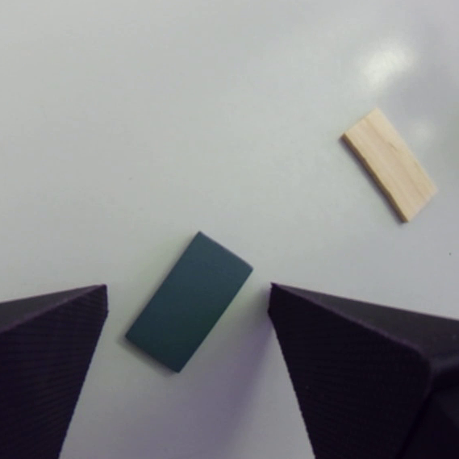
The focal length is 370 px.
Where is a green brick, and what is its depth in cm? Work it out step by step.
Position in the image: (190, 317)
Edge pixels: (150, 357), (227, 248)
Size in pixels = sqrt((227 - 150)**2 + (357 - 248)**2) = 133 px
Real size ~ 4.3 cm
Distance = focal length * real size / size in pixels = 370 * 4.3 / 133 = 12.0 cm
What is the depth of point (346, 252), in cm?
11.6
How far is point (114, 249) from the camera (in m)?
0.12
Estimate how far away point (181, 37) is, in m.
0.13
